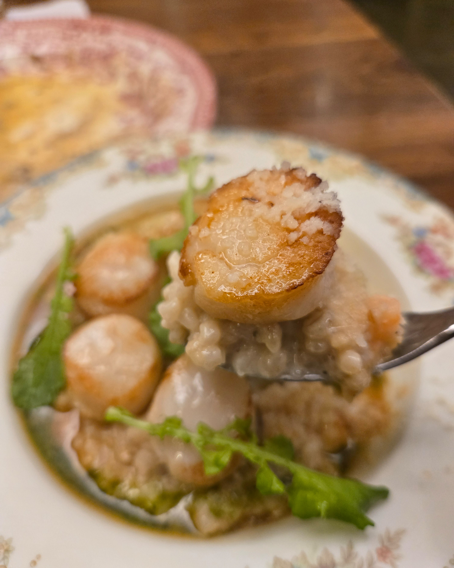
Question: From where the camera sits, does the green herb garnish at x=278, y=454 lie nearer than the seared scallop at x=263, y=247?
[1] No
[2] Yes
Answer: 1

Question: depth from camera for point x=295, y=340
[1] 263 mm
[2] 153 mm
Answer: 2

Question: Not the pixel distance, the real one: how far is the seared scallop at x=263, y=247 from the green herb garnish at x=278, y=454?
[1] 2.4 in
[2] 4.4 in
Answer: 1

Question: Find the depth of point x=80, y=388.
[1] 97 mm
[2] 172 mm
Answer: 2

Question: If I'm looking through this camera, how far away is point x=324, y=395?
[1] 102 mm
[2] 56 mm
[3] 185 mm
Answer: 3

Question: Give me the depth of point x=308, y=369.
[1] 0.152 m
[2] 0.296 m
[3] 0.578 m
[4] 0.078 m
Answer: 1

